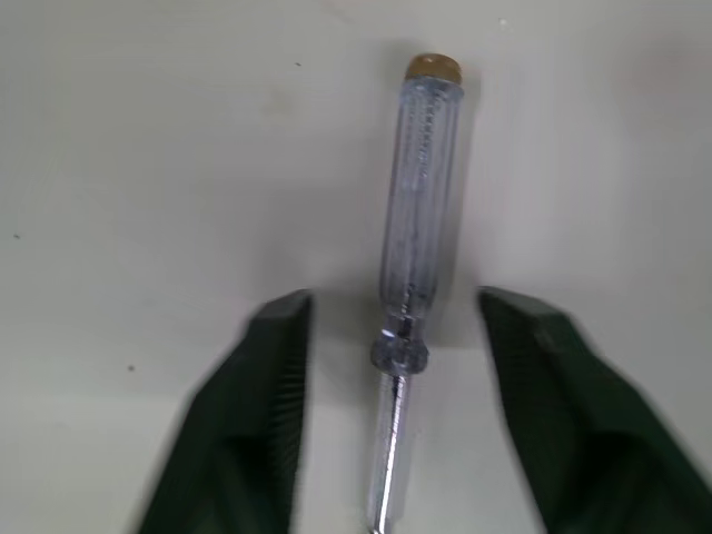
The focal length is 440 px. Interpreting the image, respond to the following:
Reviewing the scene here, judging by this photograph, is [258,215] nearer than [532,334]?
No

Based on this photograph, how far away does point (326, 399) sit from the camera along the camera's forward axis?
10.2 cm

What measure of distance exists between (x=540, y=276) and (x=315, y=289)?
0.051 metres

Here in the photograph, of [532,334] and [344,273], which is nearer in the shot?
[532,334]

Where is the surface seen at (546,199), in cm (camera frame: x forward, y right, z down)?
(9.9, 4.3, -1.6)

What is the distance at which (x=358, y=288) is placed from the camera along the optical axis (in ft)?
0.330

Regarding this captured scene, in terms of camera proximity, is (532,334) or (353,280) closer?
(532,334)

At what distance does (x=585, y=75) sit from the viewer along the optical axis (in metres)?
0.098

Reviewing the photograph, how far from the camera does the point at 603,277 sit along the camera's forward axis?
3.87 inches

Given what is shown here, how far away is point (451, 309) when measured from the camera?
9.9 centimetres

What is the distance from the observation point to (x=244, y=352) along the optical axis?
0.074m

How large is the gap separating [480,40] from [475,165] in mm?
28

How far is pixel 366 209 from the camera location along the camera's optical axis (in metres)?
0.100

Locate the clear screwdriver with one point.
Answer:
(423, 213)

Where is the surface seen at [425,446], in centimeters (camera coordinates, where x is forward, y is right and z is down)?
(10.0, 1.5, 4.0)

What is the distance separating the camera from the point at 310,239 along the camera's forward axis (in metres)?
0.101

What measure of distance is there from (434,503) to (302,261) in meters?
0.063
